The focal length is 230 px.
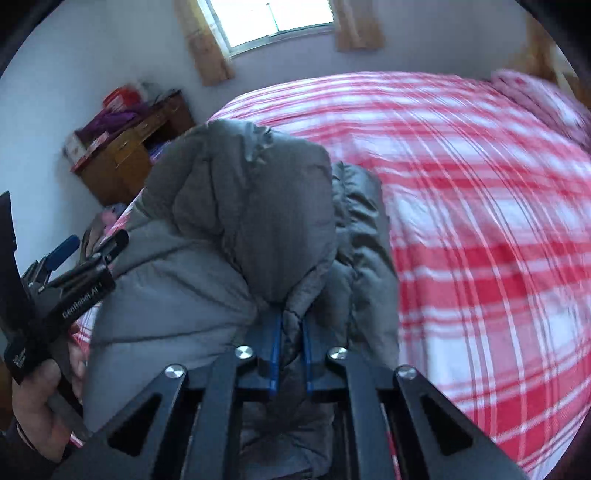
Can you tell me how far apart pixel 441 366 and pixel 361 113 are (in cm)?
47.9

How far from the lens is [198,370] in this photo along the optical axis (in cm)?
7.1

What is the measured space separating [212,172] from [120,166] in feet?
5.16

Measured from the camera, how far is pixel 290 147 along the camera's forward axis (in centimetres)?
12.2

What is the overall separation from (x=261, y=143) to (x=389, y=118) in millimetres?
382

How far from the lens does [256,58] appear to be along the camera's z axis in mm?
1370

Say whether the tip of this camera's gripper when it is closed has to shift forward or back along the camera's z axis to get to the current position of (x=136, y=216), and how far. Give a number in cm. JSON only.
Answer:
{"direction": "forward", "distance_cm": 2.8}

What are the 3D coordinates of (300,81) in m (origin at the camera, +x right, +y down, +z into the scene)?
(0.057, -0.807, 0.848)

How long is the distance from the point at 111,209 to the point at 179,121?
1.01 meters

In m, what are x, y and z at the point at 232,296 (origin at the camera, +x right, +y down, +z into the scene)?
(-0.033, 0.026, 0.130)

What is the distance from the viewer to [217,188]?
13.4cm

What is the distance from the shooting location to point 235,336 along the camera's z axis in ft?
0.40

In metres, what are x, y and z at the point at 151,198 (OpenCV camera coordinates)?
(-0.110, -0.044, 0.156)

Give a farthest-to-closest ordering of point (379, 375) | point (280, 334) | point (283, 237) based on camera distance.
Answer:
point (283, 237)
point (280, 334)
point (379, 375)

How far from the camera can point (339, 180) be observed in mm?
200

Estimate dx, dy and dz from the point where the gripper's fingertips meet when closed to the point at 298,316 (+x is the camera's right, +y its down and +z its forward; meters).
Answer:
(0.004, -0.006, -0.023)

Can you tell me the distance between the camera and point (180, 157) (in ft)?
0.47

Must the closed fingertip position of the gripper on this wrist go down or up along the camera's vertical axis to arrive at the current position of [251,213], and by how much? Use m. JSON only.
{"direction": "up", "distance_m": 0.059}

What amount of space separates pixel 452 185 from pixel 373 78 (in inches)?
30.33

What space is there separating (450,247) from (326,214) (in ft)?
0.47

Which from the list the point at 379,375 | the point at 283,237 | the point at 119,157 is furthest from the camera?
the point at 119,157

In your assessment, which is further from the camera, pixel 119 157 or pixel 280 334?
pixel 119 157

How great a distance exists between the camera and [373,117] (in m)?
0.38

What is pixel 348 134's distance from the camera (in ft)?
1.14

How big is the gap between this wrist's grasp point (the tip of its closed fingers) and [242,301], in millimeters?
29

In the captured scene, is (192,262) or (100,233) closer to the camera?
(192,262)
